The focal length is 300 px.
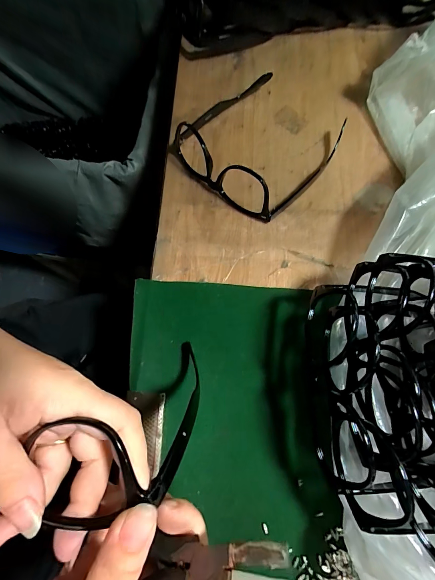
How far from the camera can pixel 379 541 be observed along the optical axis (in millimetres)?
205

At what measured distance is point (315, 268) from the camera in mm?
300

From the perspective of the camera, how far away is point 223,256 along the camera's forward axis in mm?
305

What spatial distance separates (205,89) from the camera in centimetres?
38.4

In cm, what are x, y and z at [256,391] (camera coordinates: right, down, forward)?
(3.4, 8.9, 26.1)

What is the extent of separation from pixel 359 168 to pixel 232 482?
34.3 cm

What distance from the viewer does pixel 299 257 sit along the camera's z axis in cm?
30.3

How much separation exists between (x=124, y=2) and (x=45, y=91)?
0.359 metres

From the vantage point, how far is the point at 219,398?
261 mm

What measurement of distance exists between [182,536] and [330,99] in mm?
448

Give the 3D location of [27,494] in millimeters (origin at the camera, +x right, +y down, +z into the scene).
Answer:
(-86, 93, 135)

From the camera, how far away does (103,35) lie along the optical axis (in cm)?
57.9

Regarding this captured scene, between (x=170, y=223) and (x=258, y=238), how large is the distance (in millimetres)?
96

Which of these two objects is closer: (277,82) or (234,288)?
(234,288)

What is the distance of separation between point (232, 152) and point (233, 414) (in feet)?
0.912

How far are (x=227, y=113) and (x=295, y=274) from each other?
220 millimetres

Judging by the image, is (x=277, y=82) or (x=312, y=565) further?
(x=277, y=82)

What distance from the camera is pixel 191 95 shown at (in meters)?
0.376

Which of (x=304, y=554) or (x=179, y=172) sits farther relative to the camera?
(x=179, y=172)

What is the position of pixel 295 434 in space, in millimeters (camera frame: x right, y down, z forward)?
(65, 120, 247)

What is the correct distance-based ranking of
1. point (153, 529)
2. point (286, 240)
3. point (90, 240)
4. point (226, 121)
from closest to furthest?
point (153, 529) < point (286, 240) < point (226, 121) < point (90, 240)

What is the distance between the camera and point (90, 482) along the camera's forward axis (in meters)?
0.149

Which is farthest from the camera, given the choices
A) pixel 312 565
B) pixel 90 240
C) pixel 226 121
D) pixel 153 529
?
pixel 90 240
